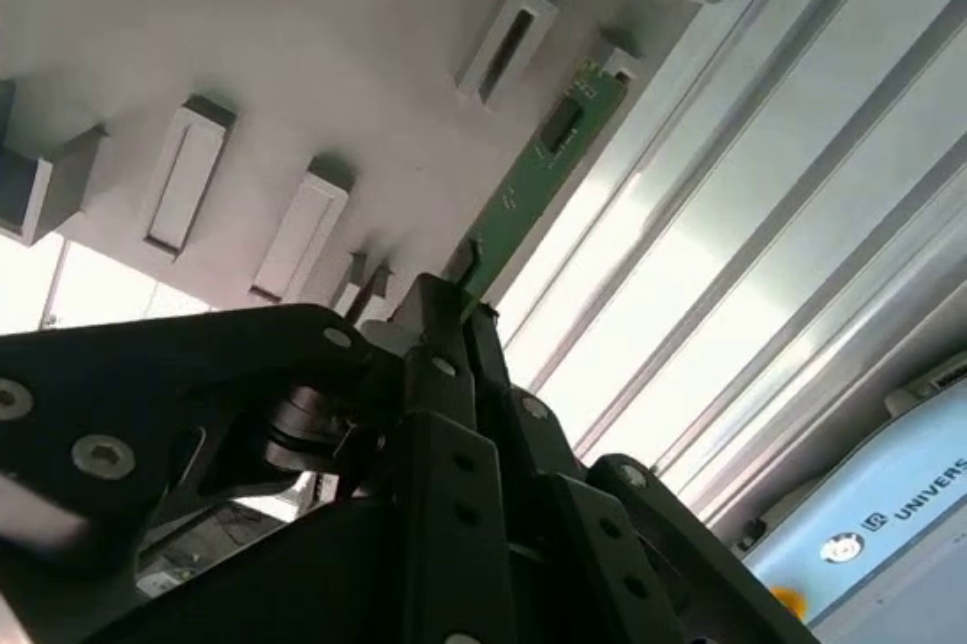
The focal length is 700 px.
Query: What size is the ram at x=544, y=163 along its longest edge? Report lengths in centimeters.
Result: The true length of the ram at x=544, y=163, not its pixel size, is 4.6 centimetres.
